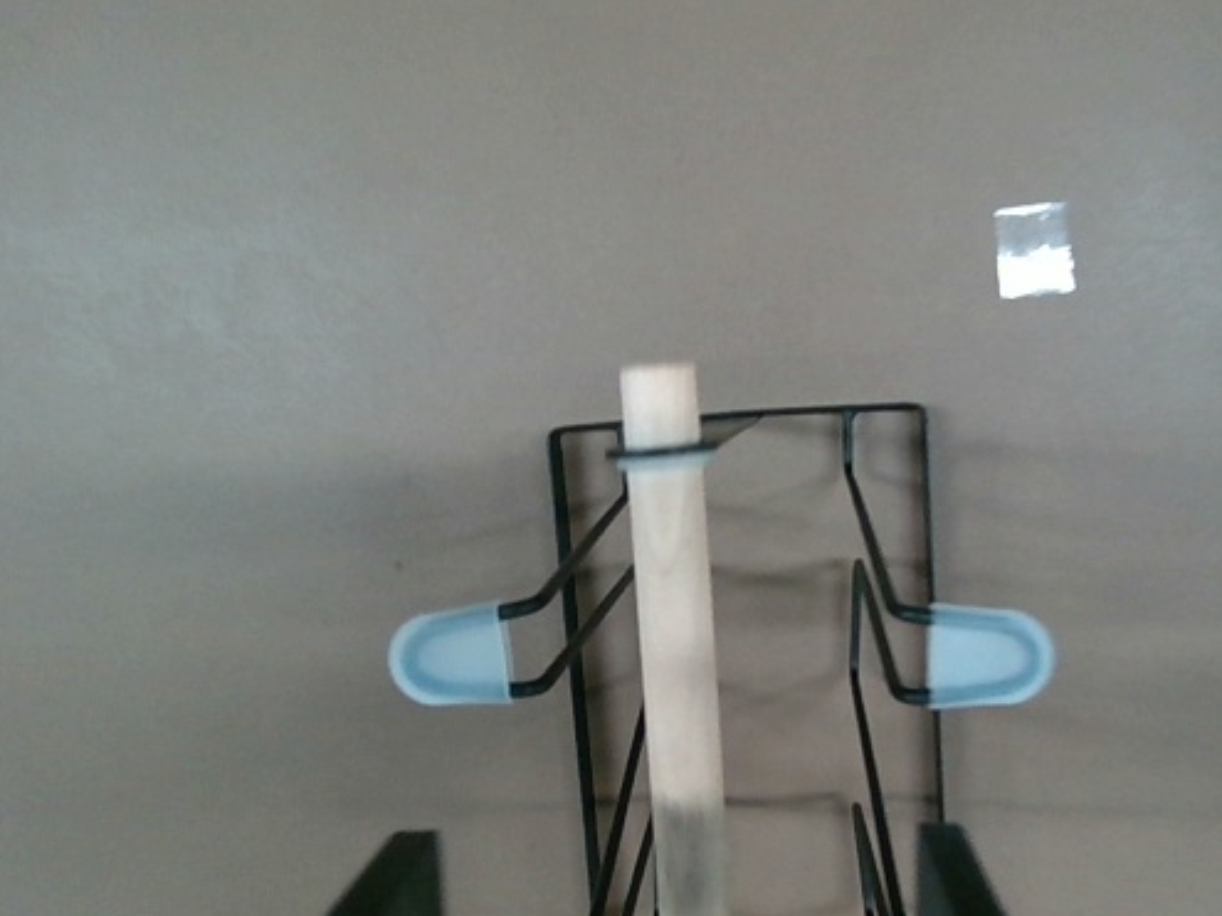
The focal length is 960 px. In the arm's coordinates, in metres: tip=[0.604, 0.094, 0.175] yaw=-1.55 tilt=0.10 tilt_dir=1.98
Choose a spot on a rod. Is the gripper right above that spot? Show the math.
Rod: at (677, 709)
Going straight down, the gripper lands at: (688, 833)
Offset right in the picture ~ -0.002 m
Offset up in the picture ~ 0.023 m
Picture right, in the arm's axes = (cos(yaw), sin(yaw)) = (cos(-1.55), sin(-1.55)) = (0.021, -1.000)
Picture up, in the arm's axes = (-sin(yaw), cos(yaw)) = (1.000, 0.021)
Move = offset right * picture right + offset up * picture up = -0.002 * (0.021, -1.000) + 0.023 * (1.000, 0.021) = (0.023, 0.002) m
Goal = tip + move = (0.604, 0.094) + (0.023, 0.002) = (0.627, 0.096) m
Length of the move = sqrt(0.023**2 + 0.002**2) = 0.023 m
Lined up (within 0.02 m)? 0.023 >= 0.02, so no
